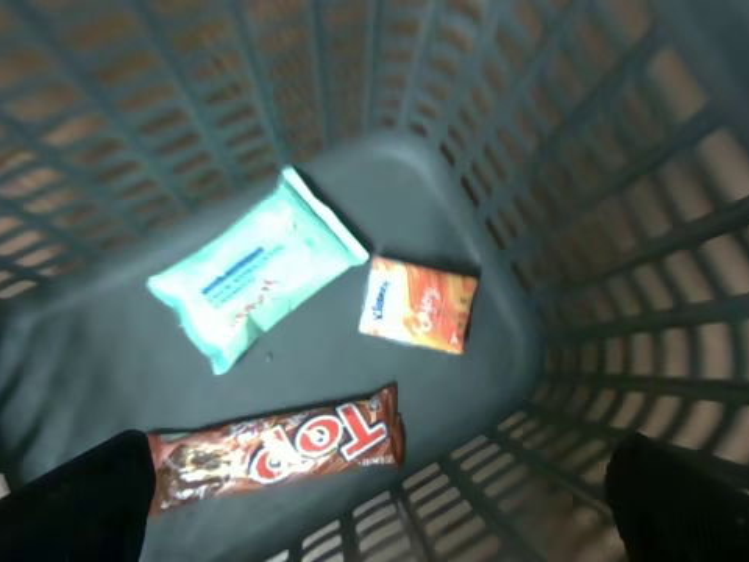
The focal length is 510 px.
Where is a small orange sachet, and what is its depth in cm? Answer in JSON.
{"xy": [418, 305], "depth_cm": 35.1}
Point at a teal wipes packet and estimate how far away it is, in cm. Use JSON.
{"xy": [256, 269], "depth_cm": 34.0}
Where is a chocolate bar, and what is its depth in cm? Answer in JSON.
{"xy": [283, 447], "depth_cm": 33.0}
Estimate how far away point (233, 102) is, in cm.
26.8
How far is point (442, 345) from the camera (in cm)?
35.0
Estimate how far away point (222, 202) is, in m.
0.362
